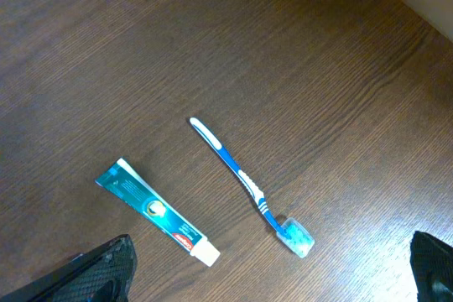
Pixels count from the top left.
If a tag for the gripper must sit beside it facing away from the toothpaste, should it go on the gripper's right or left side?
[A] right [B] left
A

Want the toothpaste farther from the image centre? Push it from which side, right or left?
[A] left [B] right
B

